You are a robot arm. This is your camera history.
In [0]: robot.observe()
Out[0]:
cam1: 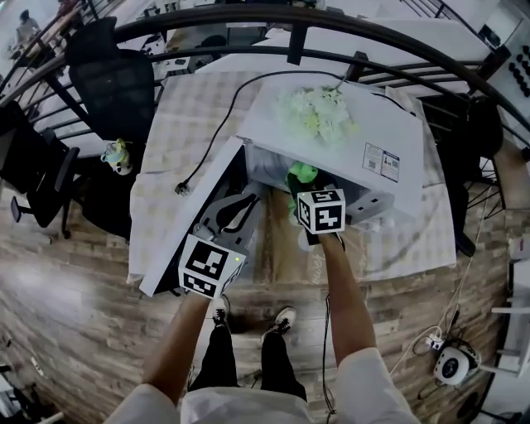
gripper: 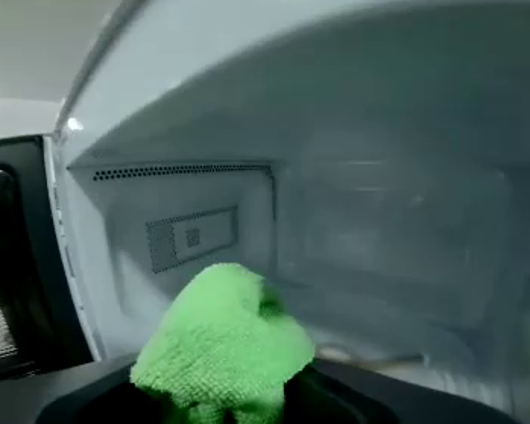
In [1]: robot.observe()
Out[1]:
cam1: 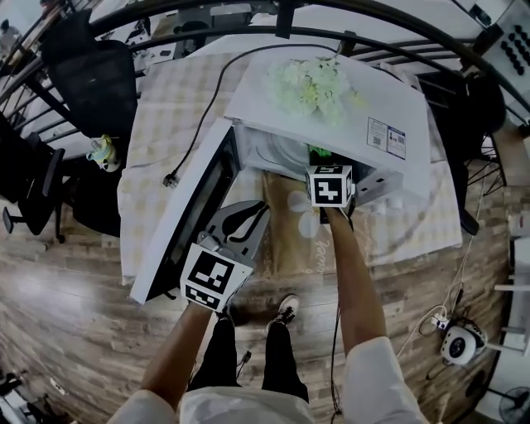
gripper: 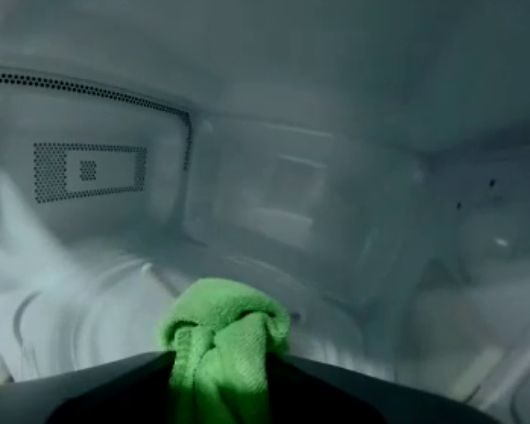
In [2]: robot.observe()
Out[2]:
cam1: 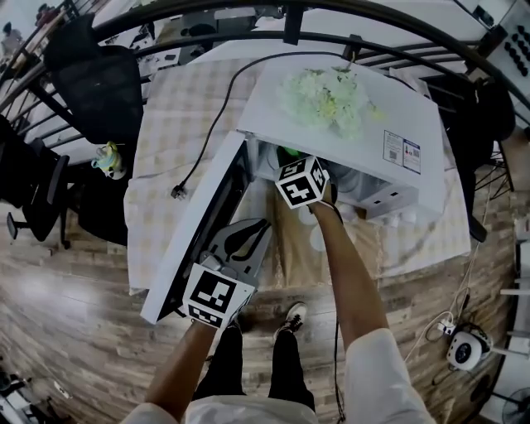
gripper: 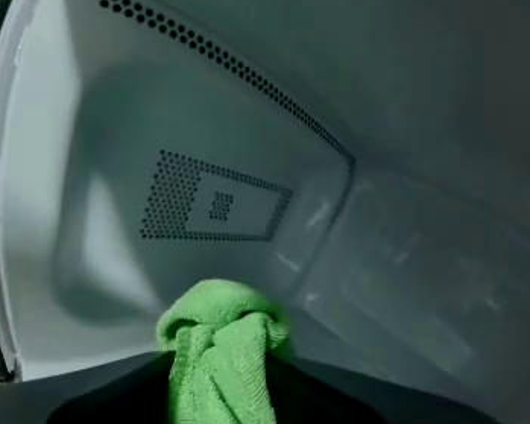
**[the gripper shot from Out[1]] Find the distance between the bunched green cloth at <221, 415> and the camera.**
65 millimeters.

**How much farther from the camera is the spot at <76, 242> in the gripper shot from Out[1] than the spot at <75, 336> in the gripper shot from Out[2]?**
99 millimeters.

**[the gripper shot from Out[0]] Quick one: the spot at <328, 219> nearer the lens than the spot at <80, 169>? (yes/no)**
No.

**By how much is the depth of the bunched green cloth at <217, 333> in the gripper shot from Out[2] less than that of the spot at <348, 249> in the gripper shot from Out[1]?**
195 millimeters.

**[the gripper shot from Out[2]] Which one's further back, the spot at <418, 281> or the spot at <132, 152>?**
The spot at <418, 281>.

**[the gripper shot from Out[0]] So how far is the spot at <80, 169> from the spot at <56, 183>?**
20 millimeters.

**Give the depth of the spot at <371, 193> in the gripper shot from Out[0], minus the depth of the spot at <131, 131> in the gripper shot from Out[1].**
58 millimeters.

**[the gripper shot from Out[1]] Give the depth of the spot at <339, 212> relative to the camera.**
279 millimeters.

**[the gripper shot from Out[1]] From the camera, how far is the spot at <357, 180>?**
268 millimeters.

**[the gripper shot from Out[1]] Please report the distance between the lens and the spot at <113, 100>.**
181 millimeters.

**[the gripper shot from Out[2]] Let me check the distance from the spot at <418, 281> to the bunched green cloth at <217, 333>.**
213 millimeters.

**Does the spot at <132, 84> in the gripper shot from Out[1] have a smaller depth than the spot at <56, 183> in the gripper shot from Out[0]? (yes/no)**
No.

